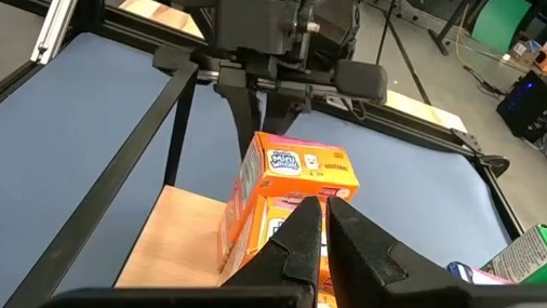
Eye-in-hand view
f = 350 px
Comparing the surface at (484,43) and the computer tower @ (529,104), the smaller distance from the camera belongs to the computer tower @ (529,104).
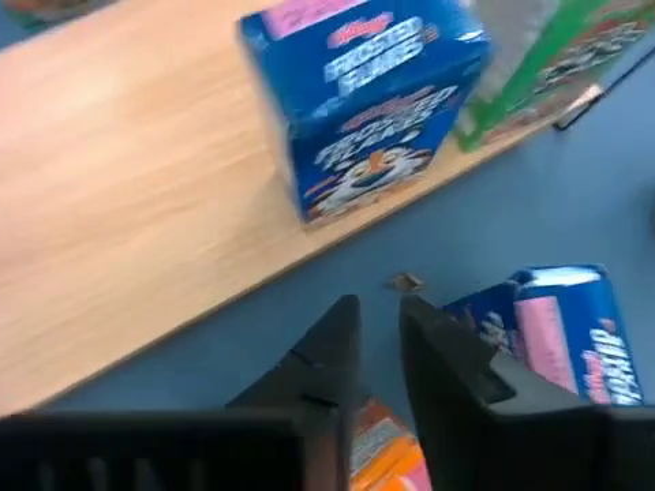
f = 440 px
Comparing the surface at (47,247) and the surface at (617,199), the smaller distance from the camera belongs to the surface at (47,247).
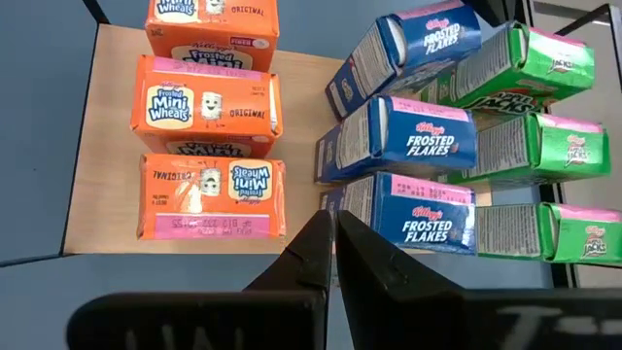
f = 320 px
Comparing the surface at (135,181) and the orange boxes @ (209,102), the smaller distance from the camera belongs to the orange boxes @ (209,102).
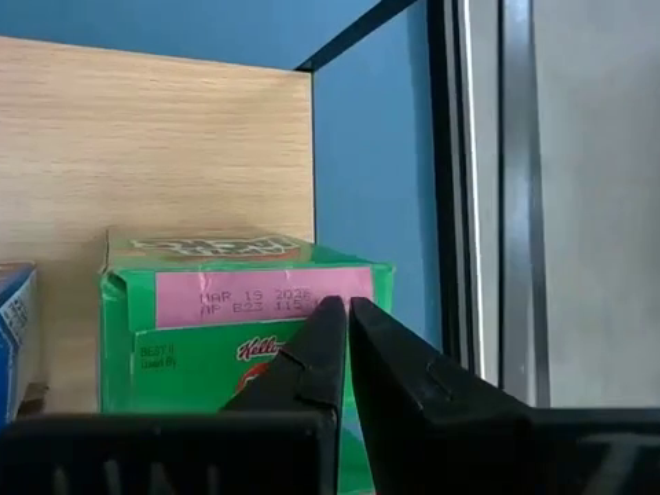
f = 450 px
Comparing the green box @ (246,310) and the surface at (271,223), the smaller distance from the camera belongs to the green box @ (246,310).
